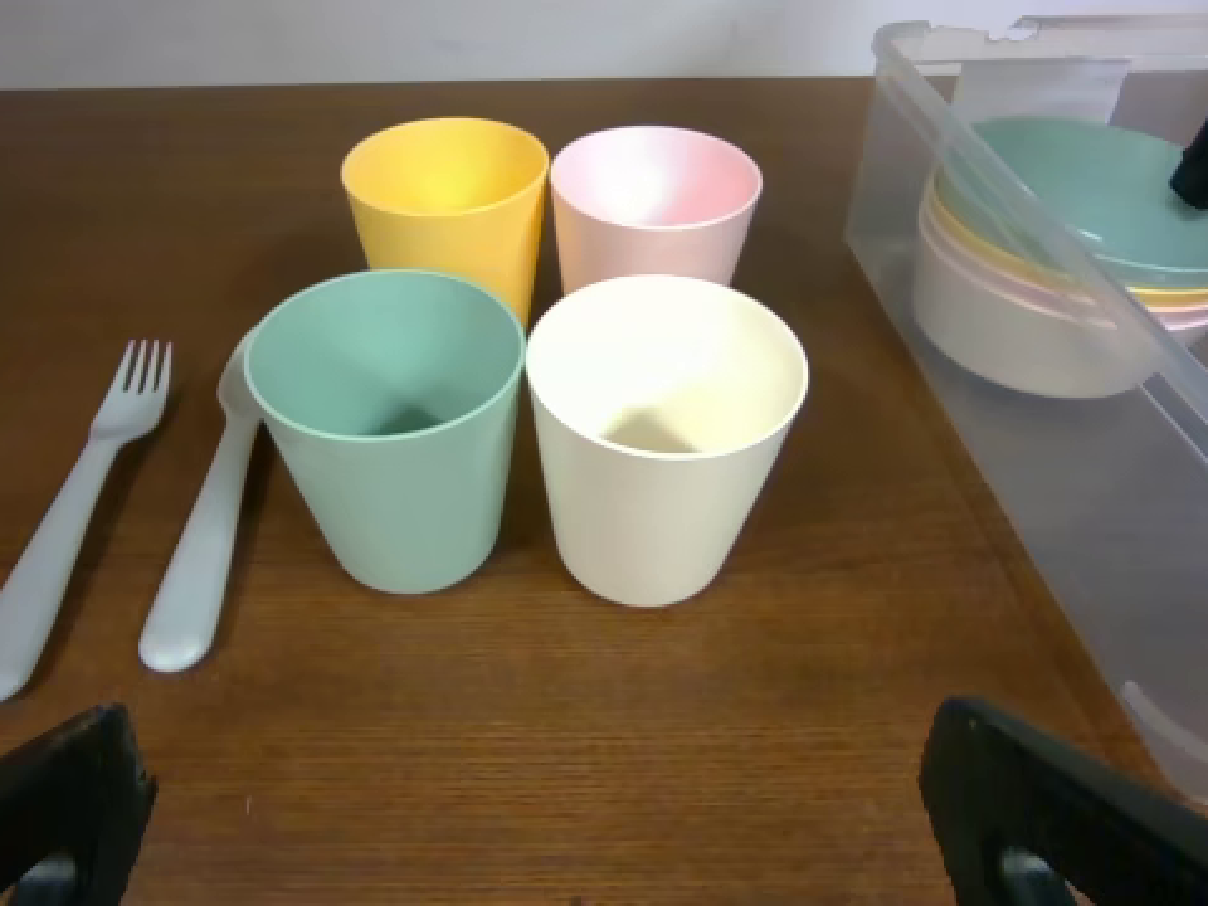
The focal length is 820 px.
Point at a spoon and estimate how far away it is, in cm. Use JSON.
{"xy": [179, 627], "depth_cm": 25.4}
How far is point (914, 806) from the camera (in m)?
0.22
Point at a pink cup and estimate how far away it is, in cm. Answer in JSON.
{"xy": [655, 184], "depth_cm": 33.2}
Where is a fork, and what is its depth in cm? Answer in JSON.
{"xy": [13, 632], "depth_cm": 25.2}
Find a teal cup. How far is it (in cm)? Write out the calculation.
Pixel: (386, 351)
Edge pixels: (355, 577), (395, 270)
Size in the image = √((395 - 355)² + (577 - 270)²) = 310 px
Real size ≈ 9.9 cm
Depth = focal length · real size / size in the image = 820 · 9.9 / 310 = 26.2 cm
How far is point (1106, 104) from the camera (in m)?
0.38
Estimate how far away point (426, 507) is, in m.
0.23
